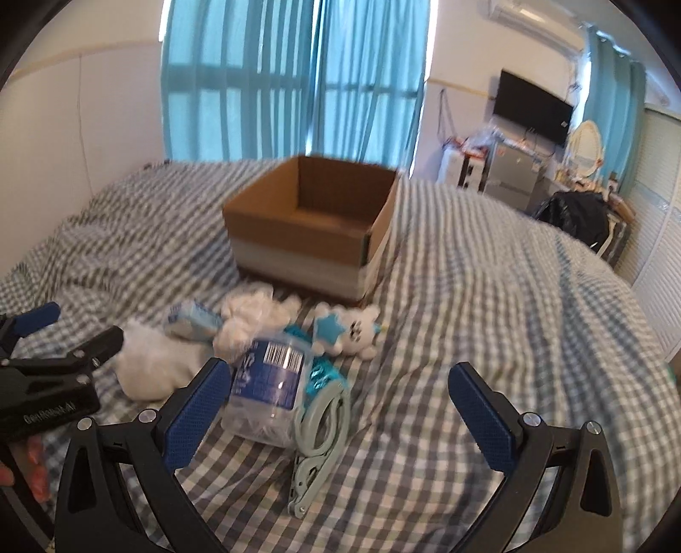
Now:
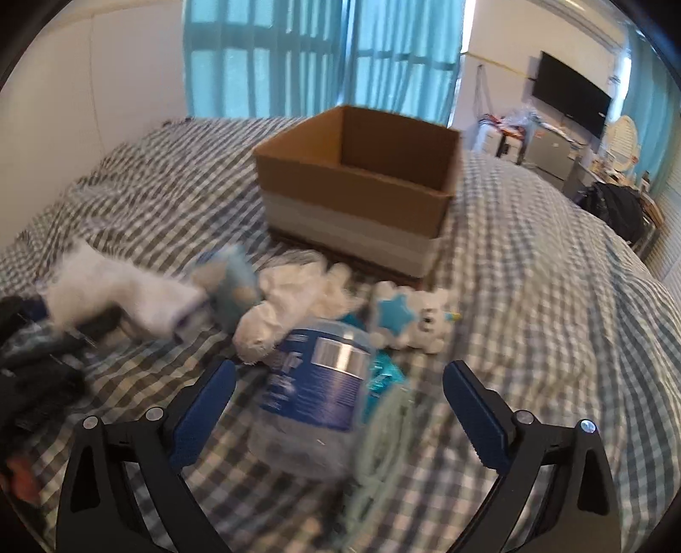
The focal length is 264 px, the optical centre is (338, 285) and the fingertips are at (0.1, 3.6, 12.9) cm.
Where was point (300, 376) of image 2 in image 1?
[255, 370]
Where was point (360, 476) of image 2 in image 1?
[305, 449]
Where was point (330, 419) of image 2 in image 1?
[277, 399]
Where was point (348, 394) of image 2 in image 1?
[289, 383]
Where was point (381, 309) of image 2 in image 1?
[317, 325]
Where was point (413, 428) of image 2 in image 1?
[351, 417]
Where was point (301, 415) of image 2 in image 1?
[257, 396]
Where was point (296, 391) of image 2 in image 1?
[252, 380]
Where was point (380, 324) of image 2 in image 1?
[318, 336]
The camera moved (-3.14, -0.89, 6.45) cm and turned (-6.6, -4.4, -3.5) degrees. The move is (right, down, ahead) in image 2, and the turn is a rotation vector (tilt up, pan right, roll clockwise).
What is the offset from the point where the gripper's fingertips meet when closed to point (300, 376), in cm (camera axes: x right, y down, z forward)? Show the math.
Same point in image 1: (255, 370)
Lens distortion: too large to triangulate
Depth ≈ 13.0 cm
Right of the camera ≈ -2.0 cm
Down from the camera ≈ 4.7 cm
From the fingertips = (right, down, depth) − fingertips = (-2.0, 4.7, 13.0) − (0.1, 3.6, 12.9) = (-2.1, 1.1, 0.1) cm
Is that point where the fingertips would close? maybe
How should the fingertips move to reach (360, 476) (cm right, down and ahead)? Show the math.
Same point in image 1: (305, 449)
Lens distortion: too large to triangulate
Depth ≈ 12.2 cm
Right of the camera ≈ 1.2 cm
Down from the camera ≈ 11.0 cm
From the fingertips = (right, down, depth) − fingertips = (1.2, 11.0, 12.2) − (0.1, 3.6, 12.9) = (1.1, 7.4, -0.7) cm
Is that point where the fingertips would close? no
